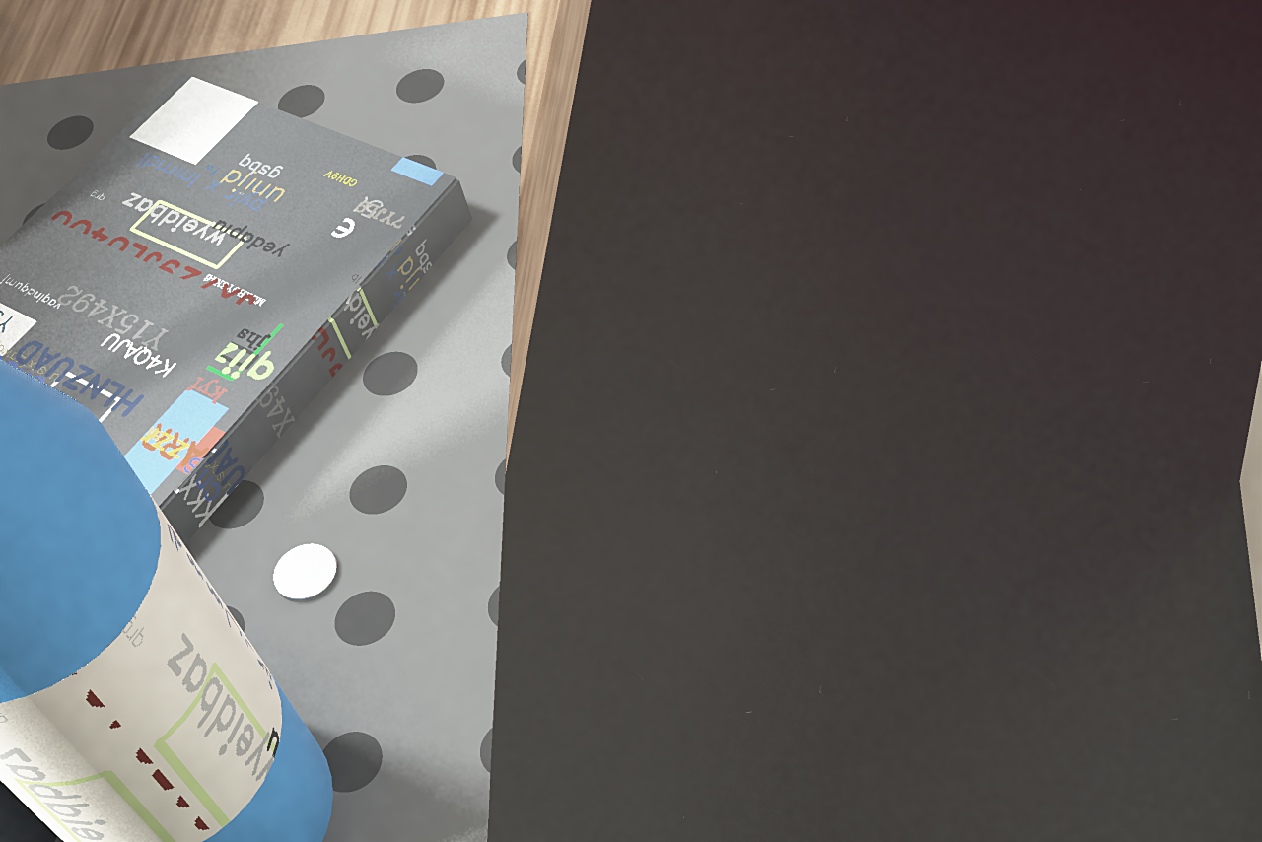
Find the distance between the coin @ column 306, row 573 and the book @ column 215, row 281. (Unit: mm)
106

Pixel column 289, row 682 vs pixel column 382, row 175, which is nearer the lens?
pixel column 289, row 682

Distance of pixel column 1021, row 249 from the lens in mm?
1704

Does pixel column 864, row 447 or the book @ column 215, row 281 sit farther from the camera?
pixel column 864, row 447

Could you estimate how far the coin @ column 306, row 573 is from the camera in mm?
481

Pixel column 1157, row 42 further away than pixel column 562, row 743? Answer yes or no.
yes

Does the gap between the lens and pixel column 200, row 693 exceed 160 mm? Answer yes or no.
yes

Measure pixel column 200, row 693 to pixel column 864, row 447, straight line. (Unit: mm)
1263

